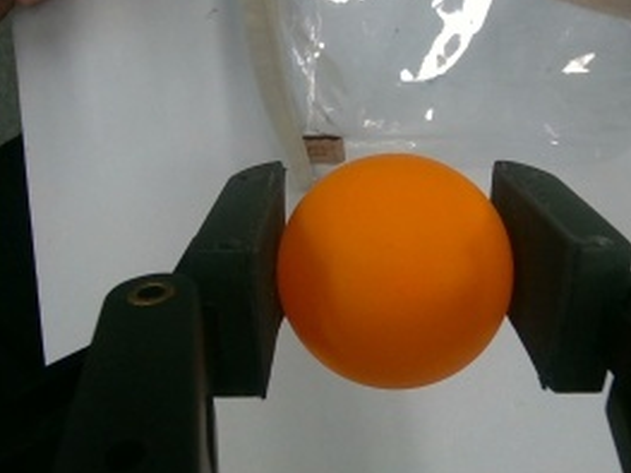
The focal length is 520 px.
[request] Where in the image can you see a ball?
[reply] (394, 272)
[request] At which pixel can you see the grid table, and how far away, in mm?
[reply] I don't see the grid table anywhere in the frame.
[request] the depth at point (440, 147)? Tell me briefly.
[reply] From the viewpoint of this photo, point (440, 147) is 276 mm away.
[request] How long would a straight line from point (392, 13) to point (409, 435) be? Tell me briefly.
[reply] The estimated distance from point (409, 435) to point (392, 13) is 229 mm.
